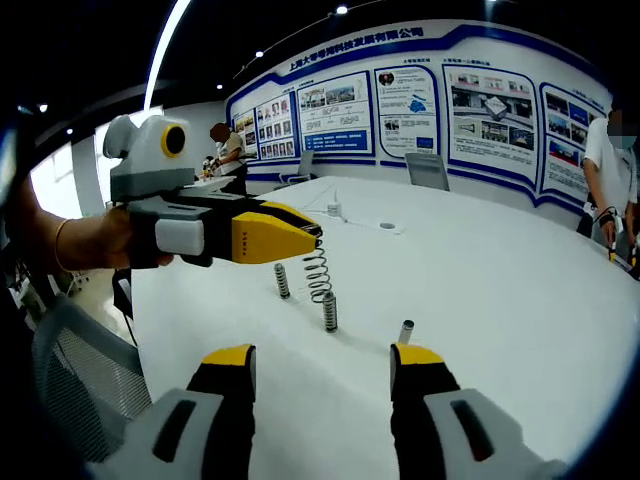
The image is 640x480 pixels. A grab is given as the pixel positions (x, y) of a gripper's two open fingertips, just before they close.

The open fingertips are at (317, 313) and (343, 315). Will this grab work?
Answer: Yes

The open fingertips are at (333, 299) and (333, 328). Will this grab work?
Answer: Yes

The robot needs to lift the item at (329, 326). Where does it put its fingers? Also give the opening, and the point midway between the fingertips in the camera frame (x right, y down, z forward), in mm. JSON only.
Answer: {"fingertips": [[311, 304], [351, 322]], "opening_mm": 59, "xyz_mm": [8, 80, 246]}

